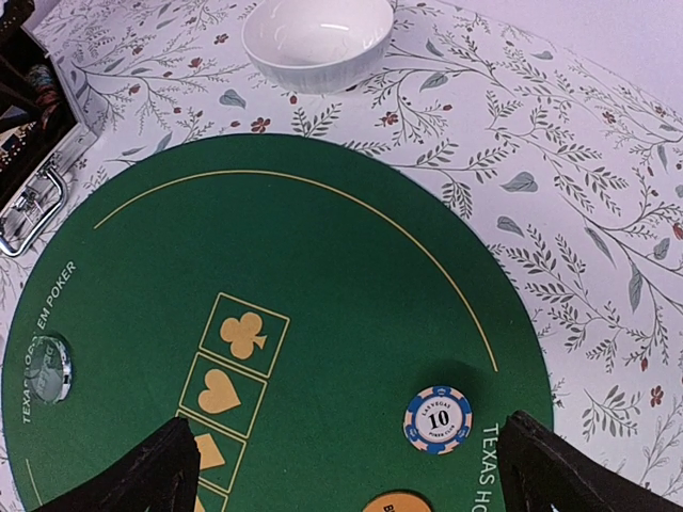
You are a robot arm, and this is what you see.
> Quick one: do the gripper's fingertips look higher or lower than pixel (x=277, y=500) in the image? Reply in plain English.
In the image, the gripper's fingertips appear higher than pixel (x=277, y=500).
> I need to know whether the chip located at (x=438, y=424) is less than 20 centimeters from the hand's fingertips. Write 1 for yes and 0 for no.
1
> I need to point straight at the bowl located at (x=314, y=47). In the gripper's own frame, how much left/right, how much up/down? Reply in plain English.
To center the bowl located at (x=314, y=47) on the tool axis, the gripper moves 2.5 centimeters left and 12.9 centimeters up.
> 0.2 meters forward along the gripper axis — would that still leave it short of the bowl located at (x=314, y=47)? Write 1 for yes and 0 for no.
1
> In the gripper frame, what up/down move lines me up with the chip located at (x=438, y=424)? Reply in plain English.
In the tool frame, the vertical correction needed to align with the chip located at (x=438, y=424) is 8.2 centimeters down.
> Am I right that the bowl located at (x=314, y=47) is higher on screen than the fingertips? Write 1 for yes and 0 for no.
1.
